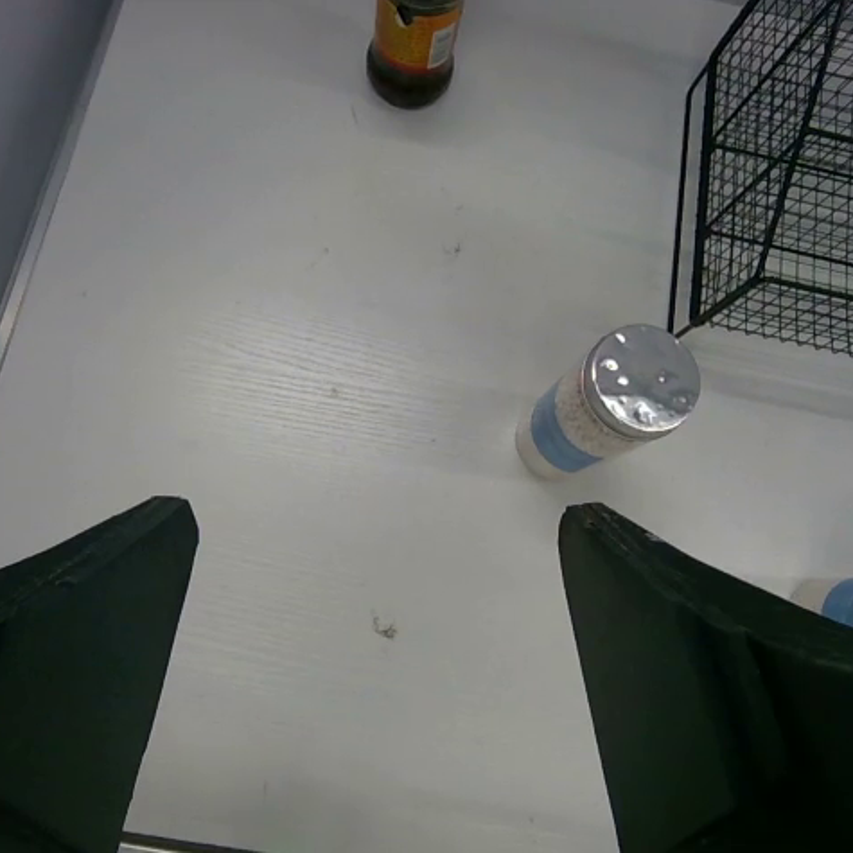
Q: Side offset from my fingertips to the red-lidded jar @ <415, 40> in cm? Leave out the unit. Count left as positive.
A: -1.3
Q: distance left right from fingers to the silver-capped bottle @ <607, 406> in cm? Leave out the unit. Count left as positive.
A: -10.5
